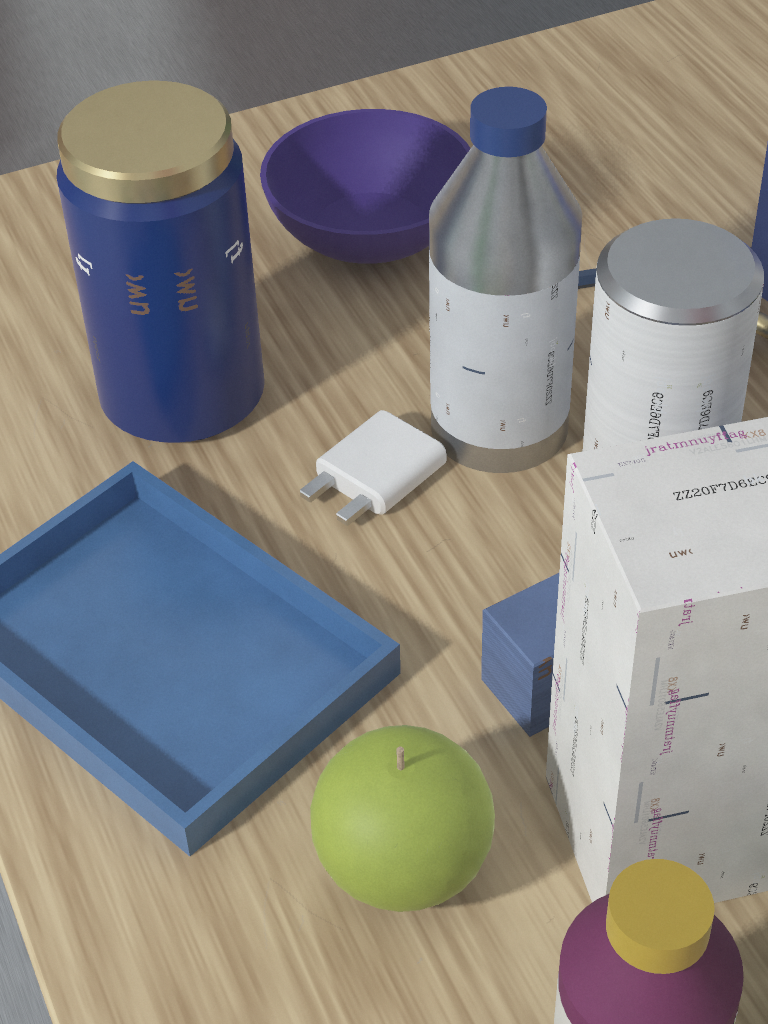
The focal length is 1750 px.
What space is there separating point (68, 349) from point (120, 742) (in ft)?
0.807

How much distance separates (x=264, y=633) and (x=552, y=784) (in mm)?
138

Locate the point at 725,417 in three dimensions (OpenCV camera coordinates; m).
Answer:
(0.140, -0.039, 0.720)

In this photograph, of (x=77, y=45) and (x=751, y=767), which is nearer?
(x=751, y=767)

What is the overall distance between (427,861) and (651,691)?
4.42 inches

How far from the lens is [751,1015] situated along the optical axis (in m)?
0.601

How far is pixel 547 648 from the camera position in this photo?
2.163 ft

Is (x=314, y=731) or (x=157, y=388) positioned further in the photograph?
(x=157, y=388)

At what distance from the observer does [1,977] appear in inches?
55.09

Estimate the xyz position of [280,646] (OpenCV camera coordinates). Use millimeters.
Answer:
(-42, 55, 717)

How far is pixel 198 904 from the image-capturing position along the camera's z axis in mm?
637

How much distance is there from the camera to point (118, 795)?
669mm

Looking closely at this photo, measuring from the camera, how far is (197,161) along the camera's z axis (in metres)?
0.706

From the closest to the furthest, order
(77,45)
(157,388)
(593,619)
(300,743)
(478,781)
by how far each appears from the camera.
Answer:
(593,619) → (478,781) → (300,743) → (157,388) → (77,45)

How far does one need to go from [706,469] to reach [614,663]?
0.217ft

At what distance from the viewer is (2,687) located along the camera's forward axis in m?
0.695

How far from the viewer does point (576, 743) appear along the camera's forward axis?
61.0cm
